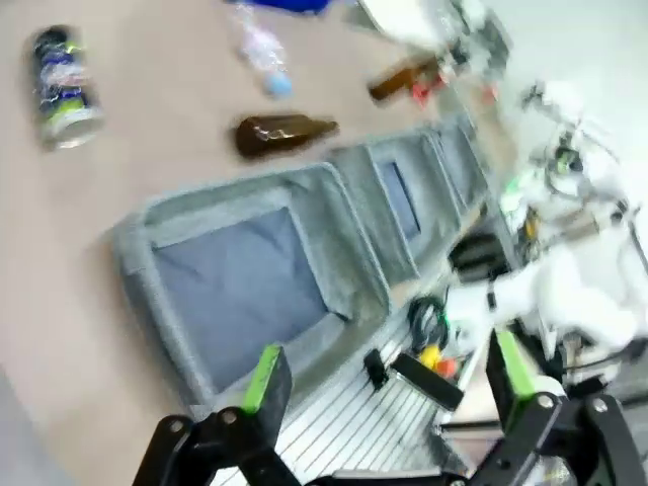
Seen from the camera, which is farther off, the spot at pixel <383, 63> or the spot at pixel <30, 168>?
=> The spot at pixel <383, 63>, it's more distant.
how far is the spot at pixel <583, 251> from the spot at pixel <30, 168> in real life
Round it.
=> I'd say 375 cm.
From this vantage point, how far off is the spot at pixel <619, 423>? Round it.
=> Somewhere near 7 cm.
Could you tell me how far apart the spot at pixel <65, 233> and the spot at pixel <199, 14> really are? Round it.
=> Somewhere around 40 cm.
Relative to the camera, is the spot at pixel <78, 24> farther off than the spot at pixel <583, 251>?
=> no
How much distance separates the camera from the spot at pixel <199, 14>? Round it.
=> Maybe 47 cm.
What distance is the spot at pixel <65, 233> from the camera at? Round it.
=> 28 cm, roughly.
